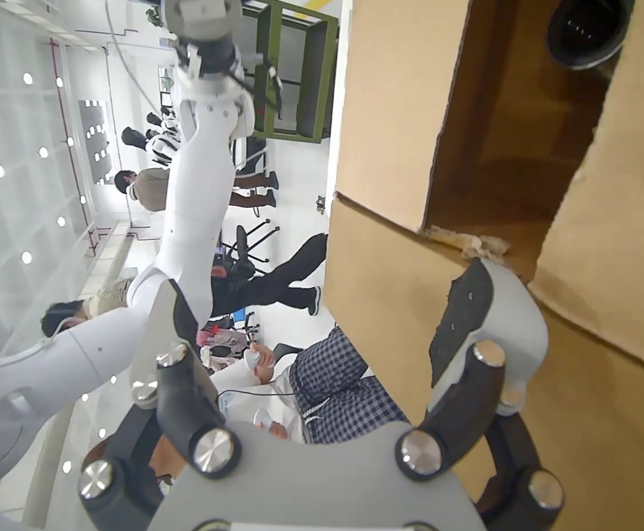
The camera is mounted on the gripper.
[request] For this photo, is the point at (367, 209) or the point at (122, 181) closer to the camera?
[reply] The point at (367, 209)
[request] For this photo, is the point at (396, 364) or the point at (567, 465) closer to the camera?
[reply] The point at (567, 465)
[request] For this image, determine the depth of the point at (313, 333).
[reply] 2336 millimetres
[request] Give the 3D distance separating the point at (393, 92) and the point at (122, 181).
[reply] 3149 millimetres
